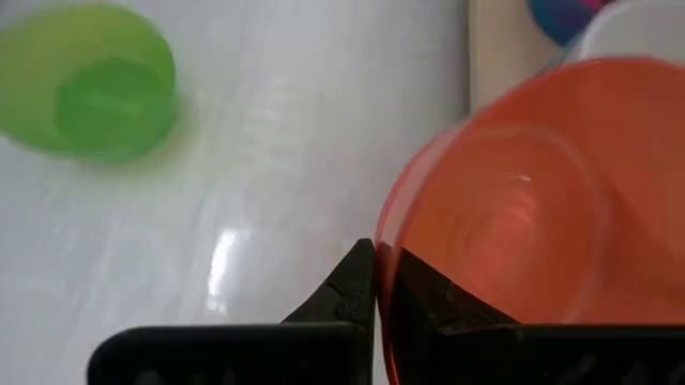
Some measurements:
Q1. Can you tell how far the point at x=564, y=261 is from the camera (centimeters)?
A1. 13.6 cm

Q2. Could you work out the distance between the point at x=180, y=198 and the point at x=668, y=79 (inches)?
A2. 10.5 in

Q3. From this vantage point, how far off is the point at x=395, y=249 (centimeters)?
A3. 8.8 cm

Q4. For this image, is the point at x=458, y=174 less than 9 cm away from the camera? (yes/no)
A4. No

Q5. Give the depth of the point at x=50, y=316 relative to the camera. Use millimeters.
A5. 223 mm

